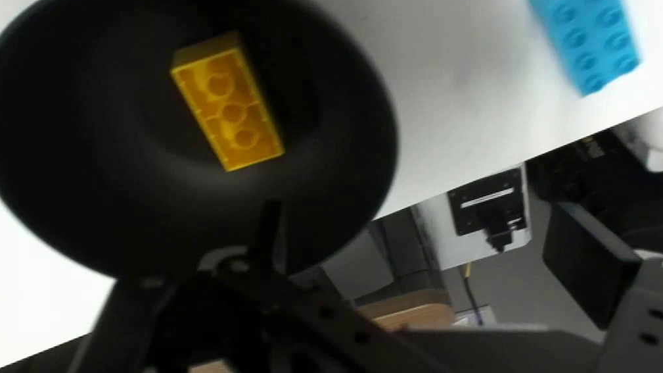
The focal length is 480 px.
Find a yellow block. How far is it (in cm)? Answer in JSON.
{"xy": [229, 110], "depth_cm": 21.6}
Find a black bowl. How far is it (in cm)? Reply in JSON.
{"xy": [113, 138], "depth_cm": 25.0}
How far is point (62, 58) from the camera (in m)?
0.20
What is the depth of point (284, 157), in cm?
27.4
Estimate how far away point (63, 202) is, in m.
0.23
